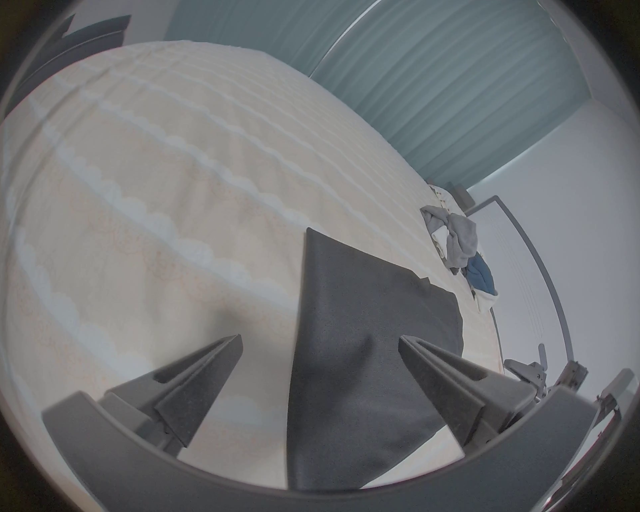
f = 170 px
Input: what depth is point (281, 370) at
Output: 9.3 cm.
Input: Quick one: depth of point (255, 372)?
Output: 8.4 cm.
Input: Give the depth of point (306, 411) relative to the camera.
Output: 8.0 cm.
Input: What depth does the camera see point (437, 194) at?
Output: 108.1 cm.
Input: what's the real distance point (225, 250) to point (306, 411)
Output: 11.4 cm.
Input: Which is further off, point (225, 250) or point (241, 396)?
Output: Point (225, 250).
